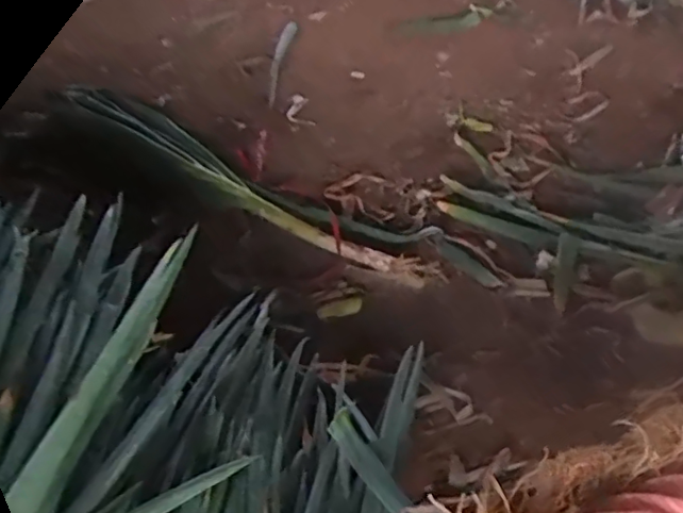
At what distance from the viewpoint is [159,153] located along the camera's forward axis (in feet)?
3.500

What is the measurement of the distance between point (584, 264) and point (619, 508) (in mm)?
632

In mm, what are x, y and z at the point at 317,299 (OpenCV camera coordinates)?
(-33, 60, 865)

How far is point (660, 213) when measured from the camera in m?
0.962

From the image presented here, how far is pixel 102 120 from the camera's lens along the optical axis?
3.886 feet

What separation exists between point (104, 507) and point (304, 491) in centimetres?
16.7

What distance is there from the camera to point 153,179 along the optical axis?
105.0 centimetres

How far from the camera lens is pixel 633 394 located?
741 millimetres

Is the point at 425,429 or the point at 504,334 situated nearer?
the point at 425,429

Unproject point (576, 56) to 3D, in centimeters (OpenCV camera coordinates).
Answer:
(52.6, -44.8, 140.1)

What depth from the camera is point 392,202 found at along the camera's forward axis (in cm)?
101.0

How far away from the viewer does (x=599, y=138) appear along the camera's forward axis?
3.748 feet

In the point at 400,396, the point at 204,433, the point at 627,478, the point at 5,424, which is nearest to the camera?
the point at 627,478

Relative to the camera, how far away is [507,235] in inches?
36.71

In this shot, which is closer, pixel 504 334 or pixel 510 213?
pixel 504 334

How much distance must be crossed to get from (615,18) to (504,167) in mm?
786

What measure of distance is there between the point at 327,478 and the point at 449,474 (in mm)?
179

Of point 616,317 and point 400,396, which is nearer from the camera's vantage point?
point 400,396

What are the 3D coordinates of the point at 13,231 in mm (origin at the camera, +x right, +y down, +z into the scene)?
(-297, -23, 566)

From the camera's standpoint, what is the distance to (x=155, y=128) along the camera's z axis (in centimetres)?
114.6

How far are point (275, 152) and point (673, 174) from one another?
26.77 inches

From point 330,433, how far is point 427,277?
32.9 cm

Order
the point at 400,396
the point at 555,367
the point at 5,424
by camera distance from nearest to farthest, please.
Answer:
the point at 5,424, the point at 400,396, the point at 555,367
